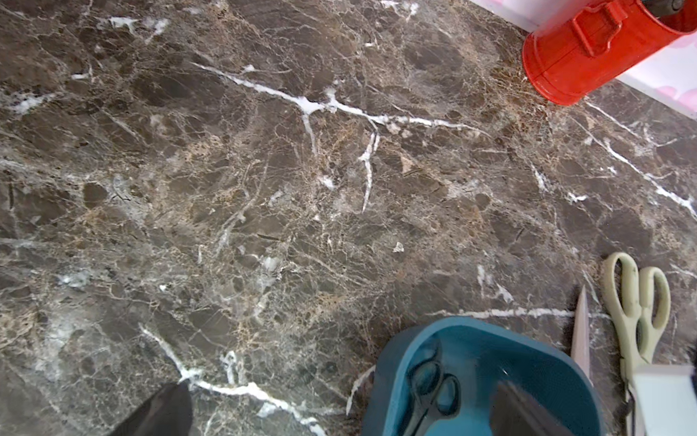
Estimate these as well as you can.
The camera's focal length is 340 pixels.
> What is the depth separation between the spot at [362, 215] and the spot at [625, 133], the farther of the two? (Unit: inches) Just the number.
4.8
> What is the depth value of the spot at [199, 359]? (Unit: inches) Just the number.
9.5
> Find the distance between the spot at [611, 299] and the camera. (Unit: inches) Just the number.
13.8
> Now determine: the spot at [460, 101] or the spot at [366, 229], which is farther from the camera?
spot at [460, 101]
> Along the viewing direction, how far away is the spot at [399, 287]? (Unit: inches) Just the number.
11.7
